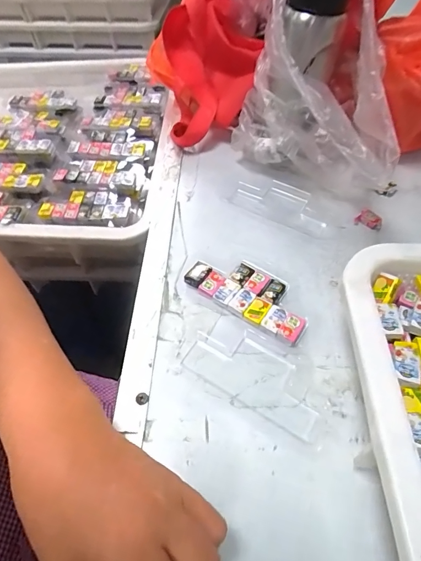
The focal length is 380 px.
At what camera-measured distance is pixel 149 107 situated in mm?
655

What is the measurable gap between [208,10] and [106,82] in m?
0.32

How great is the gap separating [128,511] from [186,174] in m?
0.38

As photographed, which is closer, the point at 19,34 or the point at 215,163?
the point at 215,163

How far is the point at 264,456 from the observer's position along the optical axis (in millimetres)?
275

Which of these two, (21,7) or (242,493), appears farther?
(21,7)

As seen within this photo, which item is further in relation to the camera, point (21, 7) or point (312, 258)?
point (21, 7)

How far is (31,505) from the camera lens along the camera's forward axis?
7.67 inches

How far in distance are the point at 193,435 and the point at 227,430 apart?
0.084 ft

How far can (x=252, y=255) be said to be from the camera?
394 millimetres

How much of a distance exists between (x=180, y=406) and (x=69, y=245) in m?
0.33

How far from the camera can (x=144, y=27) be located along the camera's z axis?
2.885 feet

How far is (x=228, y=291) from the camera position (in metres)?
0.36

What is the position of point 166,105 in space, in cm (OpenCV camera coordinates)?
(-7.5, -30.1, 65.1)

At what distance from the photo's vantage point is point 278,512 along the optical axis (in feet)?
0.83

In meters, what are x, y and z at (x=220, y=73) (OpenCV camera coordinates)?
(0.013, -0.274, 0.500)

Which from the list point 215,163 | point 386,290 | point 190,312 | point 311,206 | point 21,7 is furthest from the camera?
point 21,7

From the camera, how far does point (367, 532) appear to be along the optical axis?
244 mm

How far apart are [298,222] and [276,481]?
0.26 meters

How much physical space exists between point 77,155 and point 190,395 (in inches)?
17.31

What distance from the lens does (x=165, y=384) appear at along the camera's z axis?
0.31 m

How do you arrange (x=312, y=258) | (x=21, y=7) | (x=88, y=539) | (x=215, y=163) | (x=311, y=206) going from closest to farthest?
(x=88, y=539) < (x=312, y=258) < (x=311, y=206) < (x=215, y=163) < (x=21, y=7)

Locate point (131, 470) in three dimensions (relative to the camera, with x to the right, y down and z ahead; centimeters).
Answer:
(-4.4, 10.6, 21.3)
